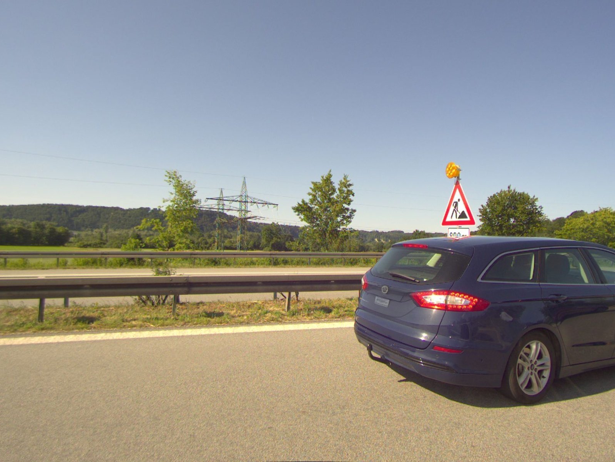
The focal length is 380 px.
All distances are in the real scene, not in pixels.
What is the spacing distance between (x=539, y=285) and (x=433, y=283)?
1.10 meters

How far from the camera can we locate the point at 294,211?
91.1 feet

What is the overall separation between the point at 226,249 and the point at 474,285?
55.7 feet

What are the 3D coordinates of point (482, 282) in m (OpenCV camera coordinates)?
(1.54, 0.43, 3.30)

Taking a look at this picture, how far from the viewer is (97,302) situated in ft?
26.3

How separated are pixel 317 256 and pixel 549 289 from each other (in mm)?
19664

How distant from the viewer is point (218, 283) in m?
6.30

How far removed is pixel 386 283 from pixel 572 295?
1.81 metres

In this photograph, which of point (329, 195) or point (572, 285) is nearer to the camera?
point (572, 285)

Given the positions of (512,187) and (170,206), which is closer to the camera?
(170,206)

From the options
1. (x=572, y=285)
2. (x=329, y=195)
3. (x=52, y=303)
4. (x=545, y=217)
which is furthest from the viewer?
(x=545, y=217)

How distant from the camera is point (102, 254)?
1780cm

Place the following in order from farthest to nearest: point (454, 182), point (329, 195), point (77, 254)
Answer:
1. point (329, 195)
2. point (77, 254)
3. point (454, 182)

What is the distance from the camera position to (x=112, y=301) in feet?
26.8

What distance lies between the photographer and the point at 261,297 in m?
9.10

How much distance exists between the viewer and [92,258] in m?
20.5

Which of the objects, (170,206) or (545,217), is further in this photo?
(545,217)

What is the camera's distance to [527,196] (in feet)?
117

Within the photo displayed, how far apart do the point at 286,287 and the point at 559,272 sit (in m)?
4.03

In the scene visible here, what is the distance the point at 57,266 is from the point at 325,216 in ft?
58.8

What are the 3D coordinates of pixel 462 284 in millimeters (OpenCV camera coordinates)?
(1348, 448, 3265)

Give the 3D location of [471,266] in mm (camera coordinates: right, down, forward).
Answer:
(1498, 312, 3458)

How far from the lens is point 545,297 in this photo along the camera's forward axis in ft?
11.4
